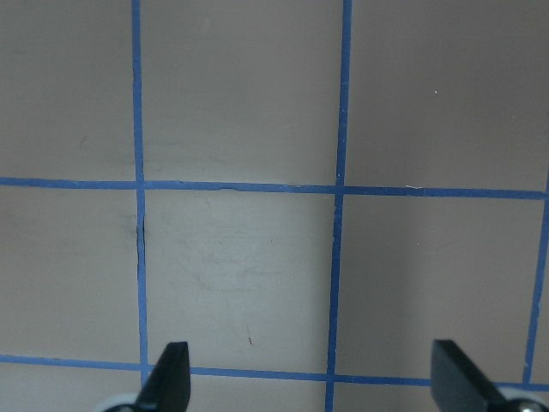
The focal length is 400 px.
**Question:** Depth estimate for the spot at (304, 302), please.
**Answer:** 48.9 cm or so.

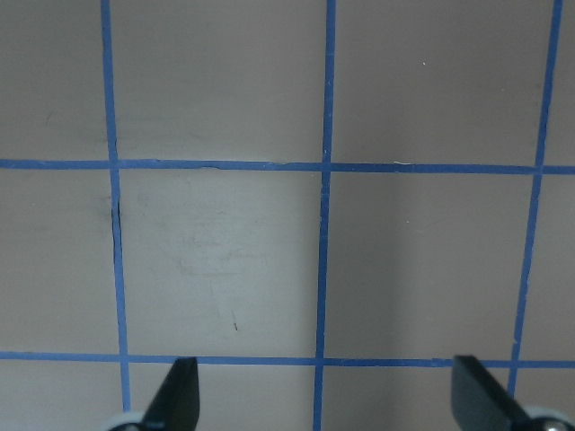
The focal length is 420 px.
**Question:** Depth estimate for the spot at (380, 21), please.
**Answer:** 44.3 cm or so.

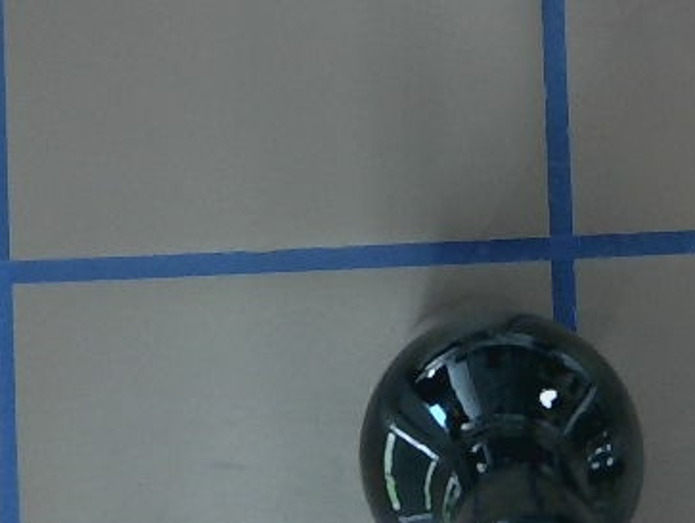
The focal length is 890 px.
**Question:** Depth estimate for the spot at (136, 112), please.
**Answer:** 38.6 cm or so.

